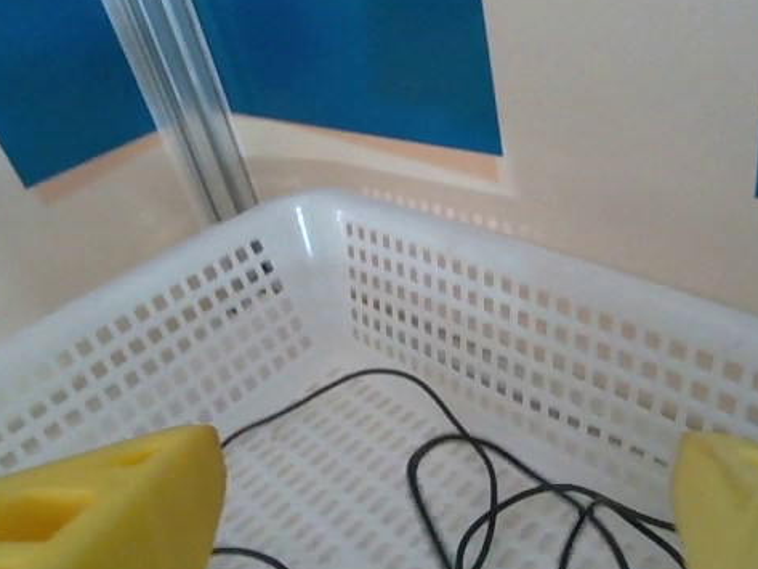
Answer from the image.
**Tell me the sideways offset of the basket seen at <569, 361> relative to the end effector. Measure in cm. Use signs: + is right.**
5.5

**What's the remaining forward stroke to the basket seen at <569, 361> (cm)?**
15.8

